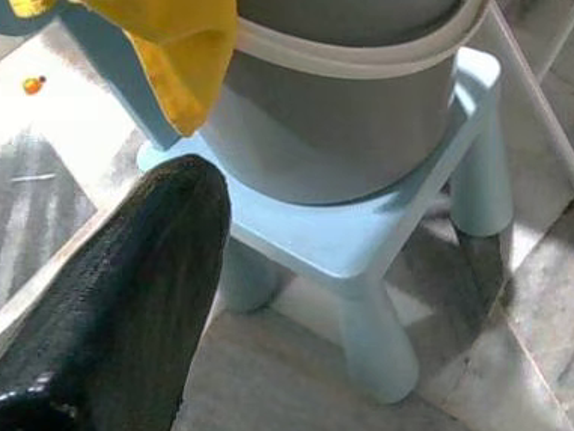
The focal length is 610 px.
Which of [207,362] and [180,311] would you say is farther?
[207,362]

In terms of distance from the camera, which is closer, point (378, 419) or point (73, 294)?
point (73, 294)

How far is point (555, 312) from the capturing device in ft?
2.380

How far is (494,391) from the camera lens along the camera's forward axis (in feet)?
2.288

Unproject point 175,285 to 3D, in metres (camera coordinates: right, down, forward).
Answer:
(-0.014, 0.009, 0.081)

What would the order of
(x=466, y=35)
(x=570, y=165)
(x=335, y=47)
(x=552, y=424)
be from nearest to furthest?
(x=335, y=47)
(x=466, y=35)
(x=552, y=424)
(x=570, y=165)

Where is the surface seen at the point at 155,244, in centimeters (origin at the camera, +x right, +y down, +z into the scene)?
(-1.6, 0.4, 7.7)

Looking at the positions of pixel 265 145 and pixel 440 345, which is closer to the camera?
pixel 265 145

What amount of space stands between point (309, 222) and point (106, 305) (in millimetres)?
487

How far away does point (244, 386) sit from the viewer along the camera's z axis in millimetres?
781

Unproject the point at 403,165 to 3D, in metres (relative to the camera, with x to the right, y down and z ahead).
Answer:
(0.104, -0.045, 0.536)

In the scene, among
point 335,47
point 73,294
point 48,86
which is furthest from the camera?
point 48,86

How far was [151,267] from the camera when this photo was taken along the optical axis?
0.074 meters

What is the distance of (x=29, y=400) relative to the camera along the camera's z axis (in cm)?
5.9

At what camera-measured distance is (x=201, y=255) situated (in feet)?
0.300

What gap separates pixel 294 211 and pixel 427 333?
11.87 inches

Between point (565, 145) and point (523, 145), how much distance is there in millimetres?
117

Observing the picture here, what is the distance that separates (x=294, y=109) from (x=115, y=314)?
0.369m

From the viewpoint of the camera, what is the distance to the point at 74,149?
1.067 meters

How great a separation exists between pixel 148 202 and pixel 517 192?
32.18 inches

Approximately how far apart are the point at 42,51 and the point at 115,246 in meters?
1.275

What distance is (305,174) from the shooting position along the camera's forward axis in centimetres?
50.7

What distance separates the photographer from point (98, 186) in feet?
3.322
